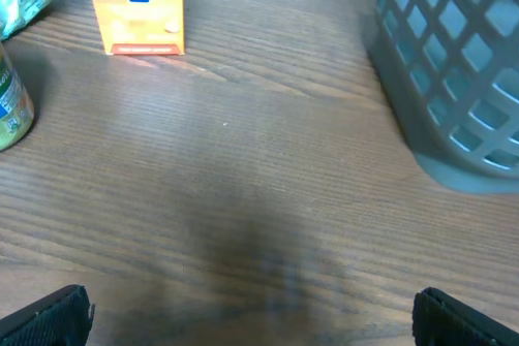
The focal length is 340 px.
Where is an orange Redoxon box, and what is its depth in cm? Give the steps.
Location: (141, 24)
Edge pixels: (99, 27), (183, 27)
Size in pixels = 183 - 99 = 84 px
Actual size ~ 6.6 cm
Depth = focal length * actual size / size in pixels = 340 * 6.6 / 84 = 26.7 cm
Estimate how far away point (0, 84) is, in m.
0.20
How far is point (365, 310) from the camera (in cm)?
19.9
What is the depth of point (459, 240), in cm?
23.5
